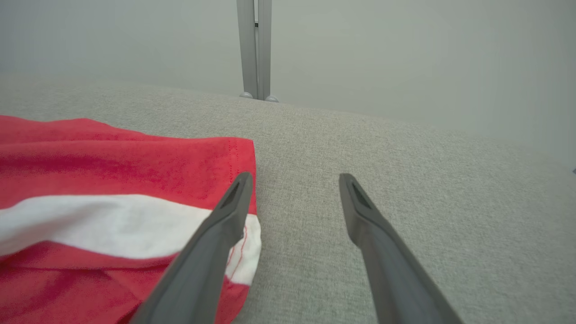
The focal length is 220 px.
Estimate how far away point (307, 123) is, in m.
0.270
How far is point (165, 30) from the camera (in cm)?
54.7
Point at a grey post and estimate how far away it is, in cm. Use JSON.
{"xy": [251, 50], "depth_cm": 54.8}
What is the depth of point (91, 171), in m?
0.122
